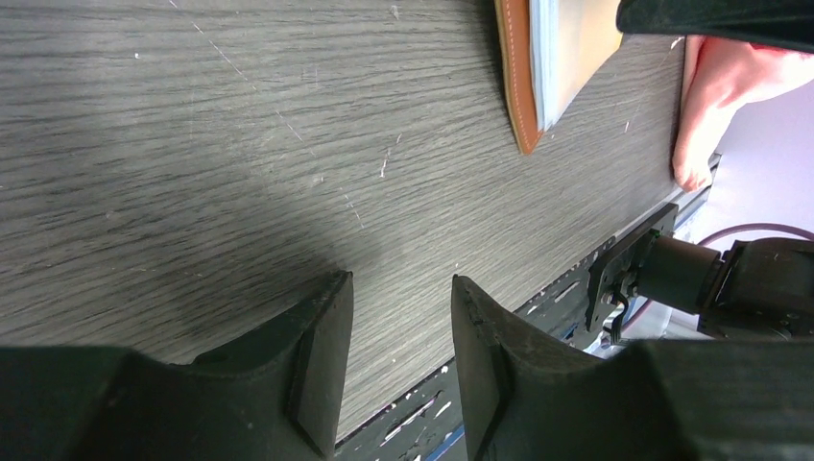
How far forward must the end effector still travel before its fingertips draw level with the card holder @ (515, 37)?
2.8 in.
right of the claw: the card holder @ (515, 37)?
Yes.
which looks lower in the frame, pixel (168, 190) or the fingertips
The fingertips.
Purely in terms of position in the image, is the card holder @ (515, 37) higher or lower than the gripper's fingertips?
Higher.
